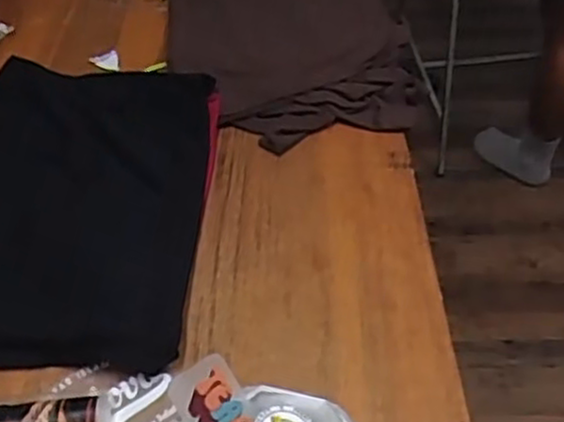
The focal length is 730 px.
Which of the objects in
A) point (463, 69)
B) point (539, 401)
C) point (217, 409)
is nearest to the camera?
point (217, 409)

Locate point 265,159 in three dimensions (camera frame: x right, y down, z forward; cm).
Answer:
(-2.4, -7.2, 101.9)

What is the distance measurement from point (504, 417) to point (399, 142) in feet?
2.785

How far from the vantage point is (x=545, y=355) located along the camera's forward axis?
5.660ft

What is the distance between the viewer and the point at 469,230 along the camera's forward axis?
1.971 metres

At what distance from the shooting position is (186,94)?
3.377 feet

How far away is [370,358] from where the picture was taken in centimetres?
81.3

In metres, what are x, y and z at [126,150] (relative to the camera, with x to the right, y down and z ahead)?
(-0.209, -0.081, 0.970)

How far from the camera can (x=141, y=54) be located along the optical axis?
1.192m

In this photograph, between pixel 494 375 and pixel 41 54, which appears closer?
pixel 41 54

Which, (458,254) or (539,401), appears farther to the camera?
(458,254)

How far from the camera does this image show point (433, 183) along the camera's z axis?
2083mm

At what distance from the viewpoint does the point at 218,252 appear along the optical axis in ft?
2.970

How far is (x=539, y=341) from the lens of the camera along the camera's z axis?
1.746m

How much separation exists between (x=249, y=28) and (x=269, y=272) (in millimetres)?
527

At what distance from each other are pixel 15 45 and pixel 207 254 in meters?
0.570

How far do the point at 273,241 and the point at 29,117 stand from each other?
379mm

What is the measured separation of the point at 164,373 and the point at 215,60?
20.56 inches

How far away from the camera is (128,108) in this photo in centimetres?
100.4

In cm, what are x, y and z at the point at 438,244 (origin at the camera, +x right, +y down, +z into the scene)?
(40.7, 8.8, 192.7)

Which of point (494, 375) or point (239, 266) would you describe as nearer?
point (239, 266)

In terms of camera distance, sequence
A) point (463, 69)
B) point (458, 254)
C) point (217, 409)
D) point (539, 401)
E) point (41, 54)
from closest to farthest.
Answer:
point (217, 409) → point (41, 54) → point (539, 401) → point (458, 254) → point (463, 69)

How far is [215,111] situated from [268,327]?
1.163 ft
